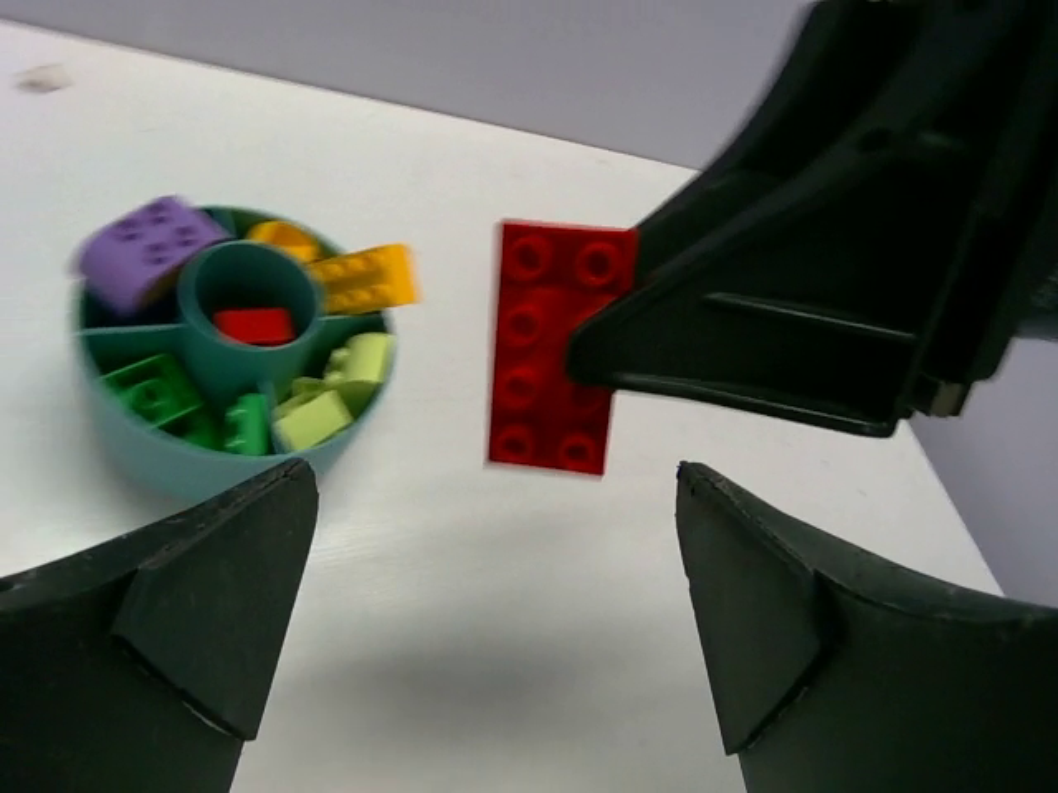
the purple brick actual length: 0.059 m
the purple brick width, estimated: 0.034 m
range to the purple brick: 0.283 m
